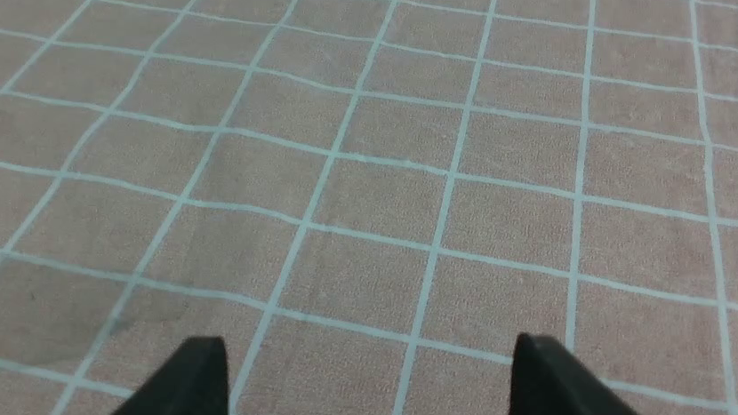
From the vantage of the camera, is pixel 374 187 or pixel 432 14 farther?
pixel 432 14

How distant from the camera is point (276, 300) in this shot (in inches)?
10.34

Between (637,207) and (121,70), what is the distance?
0.220 metres

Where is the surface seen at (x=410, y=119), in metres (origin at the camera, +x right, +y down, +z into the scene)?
(0.017, -0.036, 0.329)

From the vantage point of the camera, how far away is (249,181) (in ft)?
0.984

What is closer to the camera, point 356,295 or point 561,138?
point 356,295

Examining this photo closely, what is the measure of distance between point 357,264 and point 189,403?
18.2cm

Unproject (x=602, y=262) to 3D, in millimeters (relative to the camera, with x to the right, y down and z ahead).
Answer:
(80, 19, 279)

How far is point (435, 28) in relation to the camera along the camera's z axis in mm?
374

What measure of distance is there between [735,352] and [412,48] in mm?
185

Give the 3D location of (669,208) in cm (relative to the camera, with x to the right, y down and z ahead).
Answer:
(10.9, 0.0, 29.8)

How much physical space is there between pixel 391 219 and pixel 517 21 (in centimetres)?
14.4

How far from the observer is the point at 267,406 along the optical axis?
236mm

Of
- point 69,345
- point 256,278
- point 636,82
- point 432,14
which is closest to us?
point 69,345

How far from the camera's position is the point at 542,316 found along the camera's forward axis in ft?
0.860

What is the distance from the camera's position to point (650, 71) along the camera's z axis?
35.5 centimetres

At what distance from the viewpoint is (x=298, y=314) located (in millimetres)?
259

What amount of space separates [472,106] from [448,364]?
12.7 centimetres

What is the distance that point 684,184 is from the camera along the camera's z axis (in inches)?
12.08

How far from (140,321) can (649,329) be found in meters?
0.162

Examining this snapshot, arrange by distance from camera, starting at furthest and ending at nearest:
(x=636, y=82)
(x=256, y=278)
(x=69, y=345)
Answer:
1. (x=636, y=82)
2. (x=256, y=278)
3. (x=69, y=345)

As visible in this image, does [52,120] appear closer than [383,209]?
No

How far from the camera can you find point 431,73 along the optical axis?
1.152 ft
